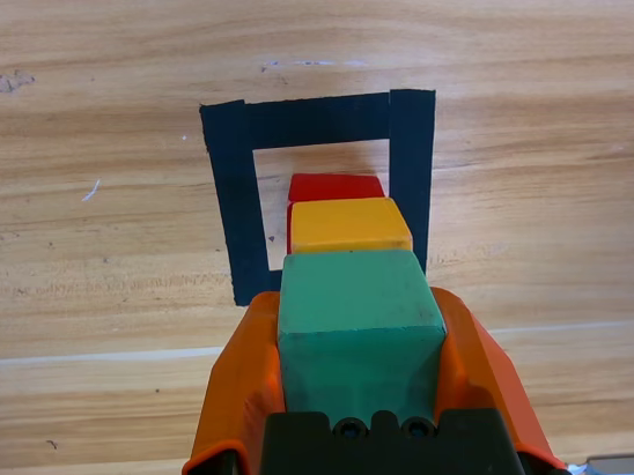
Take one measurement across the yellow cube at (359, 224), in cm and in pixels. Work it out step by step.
True span ≈ 3.8 cm
Edges: (291, 226), (405, 223)
Apparent span = √((405 − 291)² + (226 − 223)²) = 114 px
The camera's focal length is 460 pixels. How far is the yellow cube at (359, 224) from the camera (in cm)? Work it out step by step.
Distance from the camera = focal length × true span / apparent span = 460 × 3.8 / 114 = 15.3 cm
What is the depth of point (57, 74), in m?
0.190
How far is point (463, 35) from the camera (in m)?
0.185
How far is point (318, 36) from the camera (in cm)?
18.5
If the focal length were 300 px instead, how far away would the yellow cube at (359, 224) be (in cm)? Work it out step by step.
Distance from the camera = focal length × true span / apparent span = 300 × 3.8 / 114 = 10.0 cm
